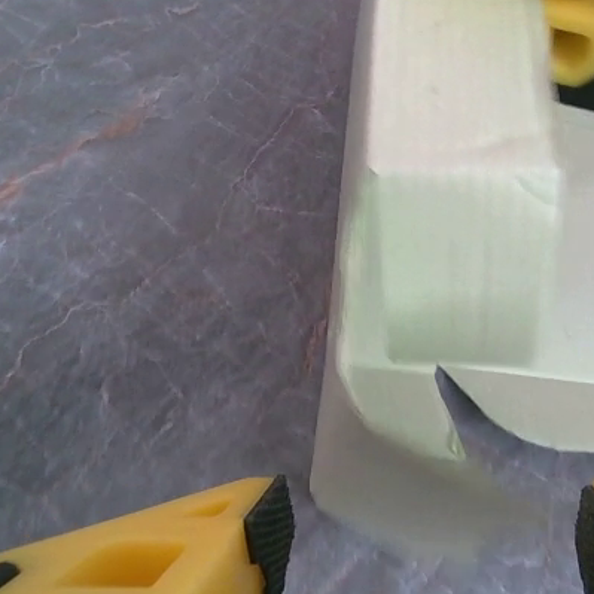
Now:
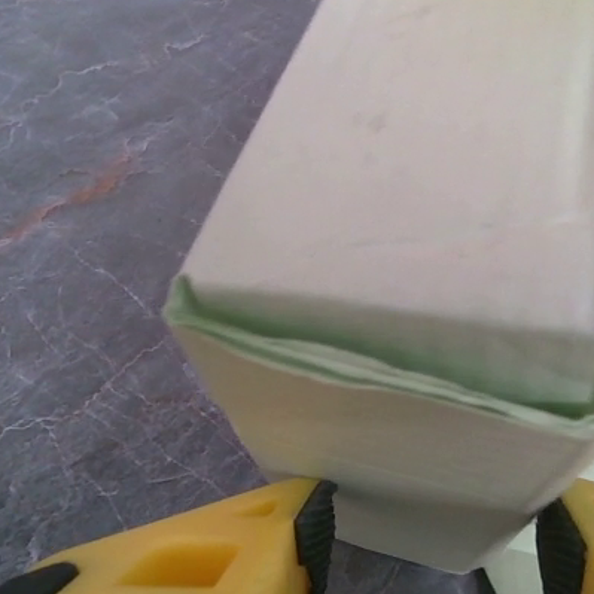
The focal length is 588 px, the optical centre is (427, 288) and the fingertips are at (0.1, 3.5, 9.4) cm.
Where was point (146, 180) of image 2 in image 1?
[161, 125]
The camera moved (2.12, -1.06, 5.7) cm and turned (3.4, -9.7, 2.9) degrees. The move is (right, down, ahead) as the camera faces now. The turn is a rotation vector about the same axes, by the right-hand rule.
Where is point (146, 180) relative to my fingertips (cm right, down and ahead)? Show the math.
In image 1: (161, 125)
Lens distortion: small
With the camera's turn undone = (161, 125) rotated by (-3.4, 9.7, -2.9) degrees = (270, 181)
Disparity in x = 270 - 146 = 124 px
Pixels from centre = 270 - 427 = -157 px
Depth = (focal length × move right - pixels from centre × move ahead) / disparity = (588 × 2.12 - (-157) × 5.7) / 124 = (1246.56 - (-894.9)) / 124 = 2141.46 / 124 = 17.3 cm
Right of the camera = (x - centre x) × depth / focal length = (146 - 427) × 17.3 / 588 = -8.3 cm
Down from the camera = (y - centre y) × depth / focal length = (180 - 288) × 17.3 / 588 = -3.2 cm
From the fingertips = (right, down, depth) - fingertips = (-8.3, -3.2, 17.3) - (0.1, 3.5, 9.4) = (-8.4, -6.7, 7.9) cm
Between the fingers? no
